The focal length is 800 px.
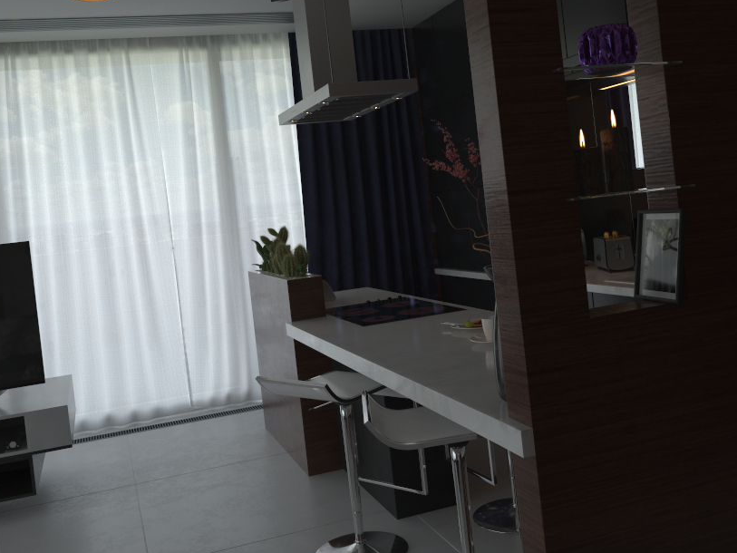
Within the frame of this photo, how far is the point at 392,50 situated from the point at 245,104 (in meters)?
1.18

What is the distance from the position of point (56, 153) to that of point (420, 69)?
8.47ft

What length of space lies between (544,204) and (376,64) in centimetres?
428

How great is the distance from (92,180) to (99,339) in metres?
1.05

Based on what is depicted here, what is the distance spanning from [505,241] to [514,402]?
0.37 meters

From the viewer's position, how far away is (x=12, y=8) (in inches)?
167

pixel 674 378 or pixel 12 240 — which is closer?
pixel 674 378

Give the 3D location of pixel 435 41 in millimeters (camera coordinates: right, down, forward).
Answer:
(467, -1633, 5457)

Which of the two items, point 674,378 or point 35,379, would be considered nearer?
point 674,378

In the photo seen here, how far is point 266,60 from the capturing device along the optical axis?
5.55 meters

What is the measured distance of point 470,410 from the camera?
79.7 inches

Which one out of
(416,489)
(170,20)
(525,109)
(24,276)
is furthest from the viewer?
(170,20)

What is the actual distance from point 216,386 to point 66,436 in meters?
1.80

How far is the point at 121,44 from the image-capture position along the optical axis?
5.25m

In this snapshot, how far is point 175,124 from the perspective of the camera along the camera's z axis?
5.40 m

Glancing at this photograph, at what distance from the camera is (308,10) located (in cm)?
416

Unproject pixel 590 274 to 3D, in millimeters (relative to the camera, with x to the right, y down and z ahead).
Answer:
(1249, -15, 4522)

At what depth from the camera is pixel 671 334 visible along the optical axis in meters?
1.91

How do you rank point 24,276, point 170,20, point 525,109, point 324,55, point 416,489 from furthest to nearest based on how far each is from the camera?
point 170,20
point 324,55
point 24,276
point 416,489
point 525,109

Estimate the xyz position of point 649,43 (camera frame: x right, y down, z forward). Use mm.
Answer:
(681, -562, 1903)

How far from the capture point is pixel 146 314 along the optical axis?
213 inches

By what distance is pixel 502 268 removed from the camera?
5.97 feet

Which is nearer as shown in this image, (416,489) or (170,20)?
(416,489)
